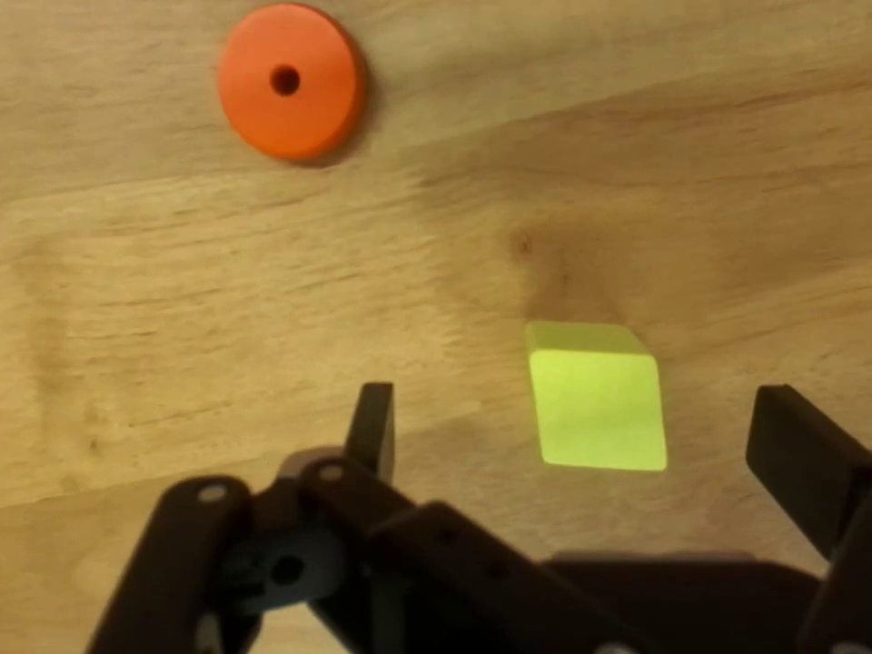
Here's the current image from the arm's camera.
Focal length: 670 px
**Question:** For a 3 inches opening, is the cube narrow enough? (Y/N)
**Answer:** Y

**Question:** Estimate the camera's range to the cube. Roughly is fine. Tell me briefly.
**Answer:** 6 inches from the camera.

